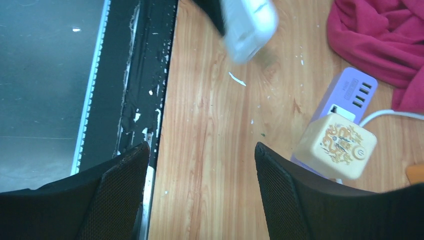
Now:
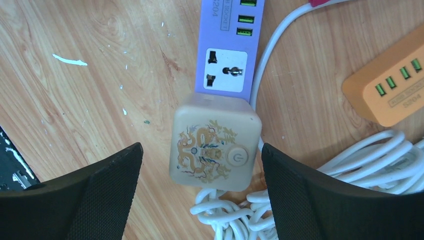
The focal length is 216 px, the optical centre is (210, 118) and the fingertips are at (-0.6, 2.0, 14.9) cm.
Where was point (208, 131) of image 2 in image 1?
[346, 130]
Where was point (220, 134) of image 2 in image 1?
[353, 135]
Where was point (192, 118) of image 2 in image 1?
[339, 119]
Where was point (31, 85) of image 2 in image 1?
[204, 81]
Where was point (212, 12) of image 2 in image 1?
[342, 87]
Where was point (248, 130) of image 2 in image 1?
[369, 140]
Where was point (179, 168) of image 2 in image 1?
[321, 144]
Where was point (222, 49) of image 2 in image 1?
[341, 107]
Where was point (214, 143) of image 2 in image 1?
[347, 139]
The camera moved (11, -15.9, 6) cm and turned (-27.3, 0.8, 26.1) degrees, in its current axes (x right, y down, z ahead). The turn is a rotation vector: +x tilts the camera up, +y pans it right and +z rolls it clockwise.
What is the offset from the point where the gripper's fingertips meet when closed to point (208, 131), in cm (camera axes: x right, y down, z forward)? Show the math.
In image 1: (346, 130)
Lens distortion: small
With the camera's turn undone = (346, 130) rotated by (27.3, -0.8, -26.1) degrees = (329, -49)
Parallax in y = -49 - 131 = -180 px
Pixels from centre = -49 - 118 = -167 px
Depth = (focal length * move down - pixels from centre * move ahead) / parallax = (216 * (-15.9) - (-167) * 6) / (-180) = (-3434.4 - (-1002)) / (-180) = -2432.4 / (-180) = 13.5 cm
Right of the camera = (x - centre x) * depth / focal length = (208 - 210) * 13.5 / 216 = -0.1 cm
Down from the camera = (y - centre y) * depth / focal length = (131 - 118) * 13.5 / 216 = 0.8 cm
From the fingertips = (right, down, depth) - fingertips = (-0.1, 0.8, 13.5) - (-0.6, 2.0, 14.9) = (0.5, -1.2, -1.4) cm
Would the fingertips close on that exact spot? no
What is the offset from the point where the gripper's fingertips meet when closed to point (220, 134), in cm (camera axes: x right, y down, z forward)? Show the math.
In image 1: (353, 135)
Lens distortion: small
With the camera's turn undone = (353, 135) rotated by (27.3, -0.8, -26.1) degrees = (338, -47)
Parallax in y = -47 - 134 = -181 px
Pixels from centre = -47 - 118 = -165 px
Depth = (focal length * move down - pixels from centre * move ahead) / parallax = (216 * (-15.9) - (-165) * 6) / (-181) = (-3434.4 - (-990)) / (-181) = -2444.4 / (-181) = 13.5 cm
Right of the camera = (x - centre x) * depth / focal length = (220 - 210) * 13.5 / 216 = 0.6 cm
Down from the camera = (y - centre y) * depth / focal length = (134 - 118) * 13.5 / 216 = 1.0 cm
From the fingertips = (right, down, depth) - fingertips = (0.6, 1.0, 13.5) - (-0.6, 2.0, 14.9) = (1.2, -1.0, -1.4) cm
Would the fingertips close on that exact spot? maybe
